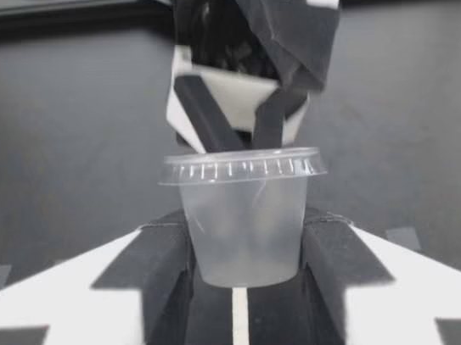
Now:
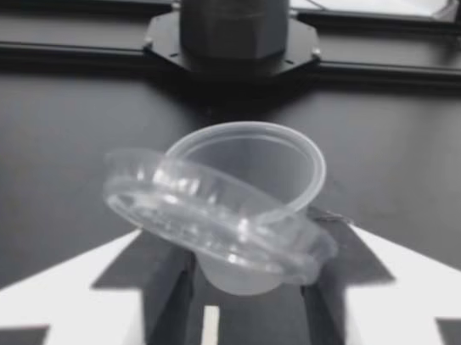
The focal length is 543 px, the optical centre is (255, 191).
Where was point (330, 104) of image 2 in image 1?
[341, 24]
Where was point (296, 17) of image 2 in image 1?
out of view
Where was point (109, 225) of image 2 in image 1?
[125, 194]
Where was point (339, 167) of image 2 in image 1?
[357, 95]
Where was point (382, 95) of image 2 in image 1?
[397, 4]
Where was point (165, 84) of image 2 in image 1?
[163, 29]
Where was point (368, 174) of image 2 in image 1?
[389, 98]
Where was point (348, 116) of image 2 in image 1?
[362, 35]
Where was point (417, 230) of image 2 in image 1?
[447, 154]
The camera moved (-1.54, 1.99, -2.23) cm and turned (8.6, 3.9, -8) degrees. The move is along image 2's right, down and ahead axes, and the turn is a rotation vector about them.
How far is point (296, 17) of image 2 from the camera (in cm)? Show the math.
Same point in image 1: out of view, so can't triangulate
Depth by eye ≈ 73.4 cm
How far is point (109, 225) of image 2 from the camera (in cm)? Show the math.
Same point in image 1: (125, 194)
Lens distortion: small
Without the rotation = (125, 194) rotated by (-8.6, -3.9, 8) degrees = (79, 255)
Parallax in x = 79 - 109 = -30 px
Pixels from centre = 79 - 255 = -176 px
Depth = (focal length · move right - pixels from centre · move ahead) / parallax = (543 · (-1.54) - (-176) · (-2.23)) / (-30) = (-836.22 - 392.48) / (-30) = -1228.7 / (-30) = 41.0 cm
